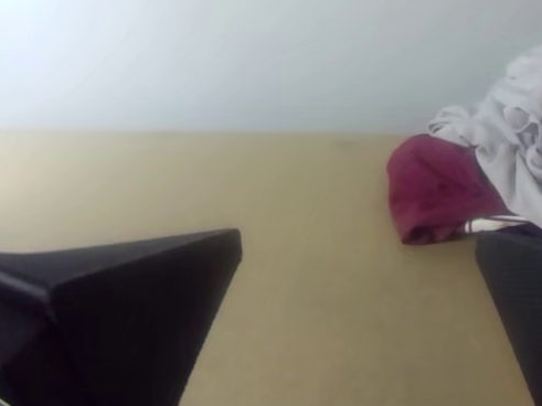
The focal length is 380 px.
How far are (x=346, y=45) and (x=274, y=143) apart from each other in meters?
0.218

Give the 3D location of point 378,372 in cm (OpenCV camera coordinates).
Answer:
(5.9, 10.7, 21.1)

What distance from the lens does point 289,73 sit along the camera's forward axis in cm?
64.4

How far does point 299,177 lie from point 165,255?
380 millimetres

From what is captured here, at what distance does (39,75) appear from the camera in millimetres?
818

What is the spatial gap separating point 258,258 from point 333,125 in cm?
41.3

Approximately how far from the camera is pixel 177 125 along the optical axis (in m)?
0.766

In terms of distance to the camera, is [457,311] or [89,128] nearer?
[457,311]

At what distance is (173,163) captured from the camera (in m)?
0.523

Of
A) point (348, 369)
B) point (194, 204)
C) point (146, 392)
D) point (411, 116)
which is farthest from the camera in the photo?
point (411, 116)

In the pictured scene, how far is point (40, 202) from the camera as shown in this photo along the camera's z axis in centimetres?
45.4

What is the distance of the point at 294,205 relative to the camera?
395 millimetres

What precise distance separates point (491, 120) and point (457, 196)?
77mm

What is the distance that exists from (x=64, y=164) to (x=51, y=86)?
1.335ft

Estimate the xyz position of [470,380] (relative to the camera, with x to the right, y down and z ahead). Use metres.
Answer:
(0.111, 0.113, 0.188)

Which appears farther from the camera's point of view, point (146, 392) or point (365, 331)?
point (365, 331)

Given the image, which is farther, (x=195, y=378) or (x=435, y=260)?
(x=435, y=260)

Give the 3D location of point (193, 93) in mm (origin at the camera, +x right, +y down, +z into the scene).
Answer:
(-158, -208, 717)

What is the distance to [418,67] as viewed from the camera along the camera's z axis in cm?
57.5

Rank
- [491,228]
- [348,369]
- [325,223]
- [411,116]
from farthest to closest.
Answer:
[411,116] > [325,223] > [491,228] > [348,369]

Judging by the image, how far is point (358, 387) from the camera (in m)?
0.205

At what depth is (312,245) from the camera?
1.098 feet

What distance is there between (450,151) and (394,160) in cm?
6.2
